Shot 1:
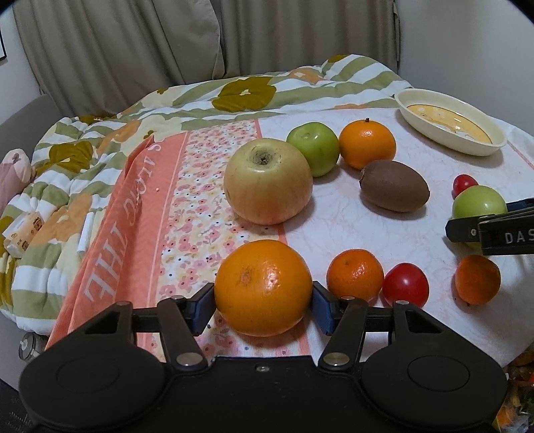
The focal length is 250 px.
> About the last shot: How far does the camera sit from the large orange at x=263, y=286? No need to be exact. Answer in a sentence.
Along the camera's viewing axis, the large orange at x=263, y=286 is 0.12 metres out.
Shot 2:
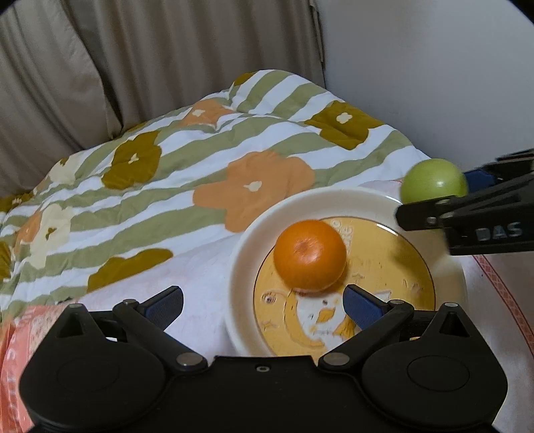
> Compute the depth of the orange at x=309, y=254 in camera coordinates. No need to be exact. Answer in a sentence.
The range from the camera to the orange at x=309, y=254 is 0.18 metres.
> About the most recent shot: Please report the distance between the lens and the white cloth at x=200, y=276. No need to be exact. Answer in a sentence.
The depth of the white cloth at x=200, y=276 is 0.24 metres.
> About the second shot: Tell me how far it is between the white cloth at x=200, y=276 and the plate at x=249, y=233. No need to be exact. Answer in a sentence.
Between the white cloth at x=200, y=276 and the plate at x=249, y=233, the distance is 0.07 metres.
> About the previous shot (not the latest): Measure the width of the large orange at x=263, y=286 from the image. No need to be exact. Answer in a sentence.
The real-world width of the large orange at x=263, y=286 is close to 0.05 metres.
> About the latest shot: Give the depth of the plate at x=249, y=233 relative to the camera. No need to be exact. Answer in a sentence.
The camera depth at the plate at x=249, y=233 is 0.22 metres.
